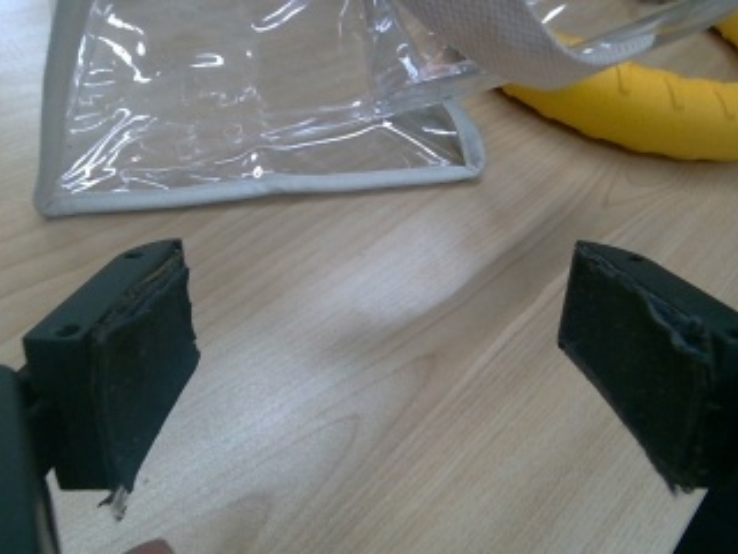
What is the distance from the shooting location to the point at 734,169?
1.021ft

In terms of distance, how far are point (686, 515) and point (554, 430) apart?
0.050m

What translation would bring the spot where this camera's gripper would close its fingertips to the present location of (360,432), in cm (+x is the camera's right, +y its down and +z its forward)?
(-0.3, 5.8, 6.5)

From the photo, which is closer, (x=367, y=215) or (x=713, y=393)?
(x=713, y=393)

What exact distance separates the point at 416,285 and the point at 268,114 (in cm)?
12.5

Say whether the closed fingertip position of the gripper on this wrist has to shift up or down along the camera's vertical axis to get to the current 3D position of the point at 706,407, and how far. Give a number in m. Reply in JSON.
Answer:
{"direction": "down", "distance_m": 0.023}

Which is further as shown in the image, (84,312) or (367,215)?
(367,215)

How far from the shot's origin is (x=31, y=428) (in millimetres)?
60

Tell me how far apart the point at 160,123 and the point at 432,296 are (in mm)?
158

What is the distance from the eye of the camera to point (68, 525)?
13.9 centimetres

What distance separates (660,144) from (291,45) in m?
0.221

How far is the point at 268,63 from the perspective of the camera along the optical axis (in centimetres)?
29.0

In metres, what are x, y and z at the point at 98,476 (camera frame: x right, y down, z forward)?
(-0.040, 0.029, 0.071)

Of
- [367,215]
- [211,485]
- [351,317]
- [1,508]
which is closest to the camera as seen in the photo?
[1,508]

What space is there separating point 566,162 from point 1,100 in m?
0.295

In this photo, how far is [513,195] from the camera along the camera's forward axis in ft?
0.856

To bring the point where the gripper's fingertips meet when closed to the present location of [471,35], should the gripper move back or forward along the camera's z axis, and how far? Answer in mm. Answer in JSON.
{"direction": "forward", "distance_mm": 43}

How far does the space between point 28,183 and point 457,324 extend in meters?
0.193

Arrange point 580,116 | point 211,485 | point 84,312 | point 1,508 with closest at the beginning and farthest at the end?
point 1,508
point 84,312
point 211,485
point 580,116

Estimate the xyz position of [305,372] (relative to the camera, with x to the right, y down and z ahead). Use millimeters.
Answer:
(-23, 35, 182)

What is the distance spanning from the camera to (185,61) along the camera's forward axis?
0.908 feet

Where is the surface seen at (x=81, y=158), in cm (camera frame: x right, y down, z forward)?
(-13.0, -5.4, 21.9)

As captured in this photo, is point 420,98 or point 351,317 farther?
point 420,98

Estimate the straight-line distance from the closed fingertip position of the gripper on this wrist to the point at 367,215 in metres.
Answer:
0.128

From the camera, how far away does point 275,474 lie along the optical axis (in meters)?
0.159

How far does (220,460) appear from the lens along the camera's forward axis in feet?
0.520

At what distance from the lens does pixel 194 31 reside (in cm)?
29.7
